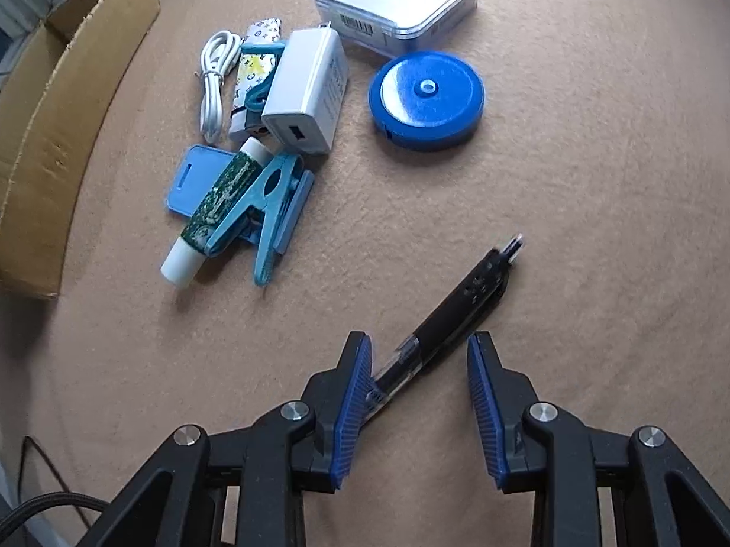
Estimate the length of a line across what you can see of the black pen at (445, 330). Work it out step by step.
Physical span: about 1.3 cm
Edge pixels: (429, 315), (455, 340)
Span in pixels = sqrt((455 - 429)^2 + (340 - 315)^2) = 36 px
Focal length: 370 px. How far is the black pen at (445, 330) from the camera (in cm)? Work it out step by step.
Depth = focal length * physical span / span in pixels = 370 * 1.3 / 36 = 13.4 cm
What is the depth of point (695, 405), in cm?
11.7
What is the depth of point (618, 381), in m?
0.124
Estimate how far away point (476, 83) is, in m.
0.145
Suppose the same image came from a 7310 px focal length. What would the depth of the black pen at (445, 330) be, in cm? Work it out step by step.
Depth = focal length * physical span / span in pixels = 7310 * 1.3 / 36 = 264.0 cm
